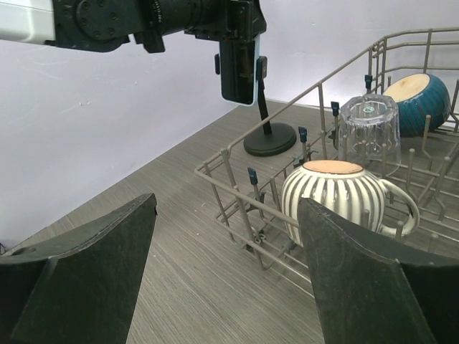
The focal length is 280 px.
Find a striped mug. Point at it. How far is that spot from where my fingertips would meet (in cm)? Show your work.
Where the fingertips would meet: pixel (225, 205), depth ≈ 14.9 cm
Striped mug: pixel (343, 186), depth ≈ 24.7 cm
Ahead = object depth − fingertip depth = 24.7 − 14.9 = 9.8 cm
Right of the fingertips ≈ 10.2 cm
Down from the fingertips ≈ -0.5 cm
Straight-line distance = √(ahead² + right² + down²) = √(9.8² + 10.2² + (-0.5)²) = 14.2 cm
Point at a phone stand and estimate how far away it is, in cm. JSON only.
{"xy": [273, 139], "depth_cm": 57.5}
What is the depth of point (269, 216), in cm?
42.8
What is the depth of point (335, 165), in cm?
28.0
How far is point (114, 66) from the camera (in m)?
0.622
